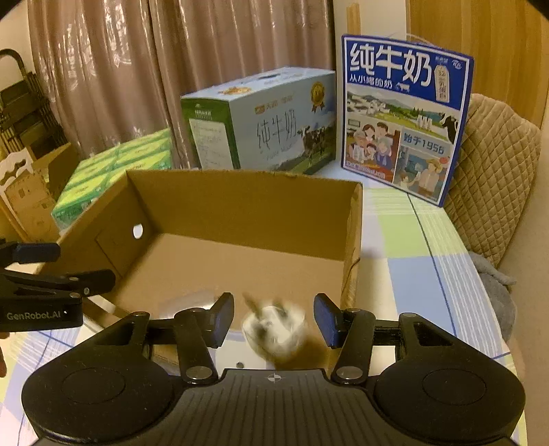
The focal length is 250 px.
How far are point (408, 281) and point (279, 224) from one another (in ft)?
0.620

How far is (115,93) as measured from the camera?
111.1 centimetres

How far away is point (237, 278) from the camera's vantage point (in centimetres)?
33.9

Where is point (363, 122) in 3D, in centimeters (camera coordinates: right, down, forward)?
(16.3, -21.1, 41.6)

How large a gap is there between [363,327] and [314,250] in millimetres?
261

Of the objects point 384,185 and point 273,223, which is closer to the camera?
point 273,223

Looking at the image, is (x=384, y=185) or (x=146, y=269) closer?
(x=146, y=269)

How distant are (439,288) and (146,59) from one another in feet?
5.062

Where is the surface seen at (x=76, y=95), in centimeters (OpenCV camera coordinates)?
(-125.0, -89.8, 106.4)

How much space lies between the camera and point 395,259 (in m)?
0.335

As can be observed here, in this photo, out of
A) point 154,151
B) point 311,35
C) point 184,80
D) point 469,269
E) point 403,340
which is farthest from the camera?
point 184,80

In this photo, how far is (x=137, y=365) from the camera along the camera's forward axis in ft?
0.180

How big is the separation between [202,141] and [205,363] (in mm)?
373

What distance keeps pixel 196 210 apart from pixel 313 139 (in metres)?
0.258

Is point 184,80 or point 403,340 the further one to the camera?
point 184,80

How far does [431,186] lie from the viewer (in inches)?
15.43

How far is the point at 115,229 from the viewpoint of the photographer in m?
0.329

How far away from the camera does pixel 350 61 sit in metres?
0.351

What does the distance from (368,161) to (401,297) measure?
0.282m

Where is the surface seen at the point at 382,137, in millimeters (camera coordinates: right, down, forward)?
(195, -180, 409)

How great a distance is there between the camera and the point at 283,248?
357 millimetres

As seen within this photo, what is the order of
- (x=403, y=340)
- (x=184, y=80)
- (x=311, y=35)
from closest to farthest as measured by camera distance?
(x=403, y=340) → (x=311, y=35) → (x=184, y=80)

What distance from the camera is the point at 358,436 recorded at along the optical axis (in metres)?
0.036
